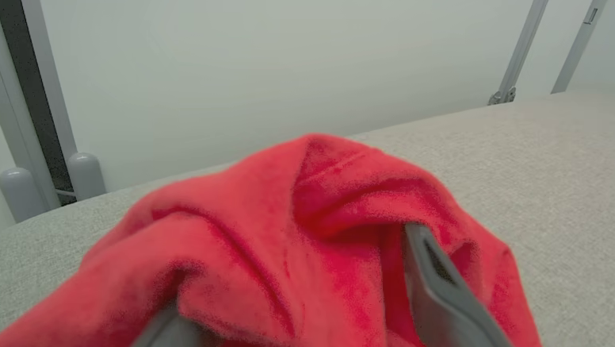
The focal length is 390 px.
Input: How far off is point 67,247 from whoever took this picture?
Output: 25 centimetres
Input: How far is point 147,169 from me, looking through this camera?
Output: 62 centimetres
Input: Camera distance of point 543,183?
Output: 33 centimetres
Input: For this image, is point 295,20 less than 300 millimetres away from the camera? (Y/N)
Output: N
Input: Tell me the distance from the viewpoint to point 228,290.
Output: 8 centimetres
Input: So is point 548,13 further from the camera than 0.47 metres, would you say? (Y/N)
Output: Y
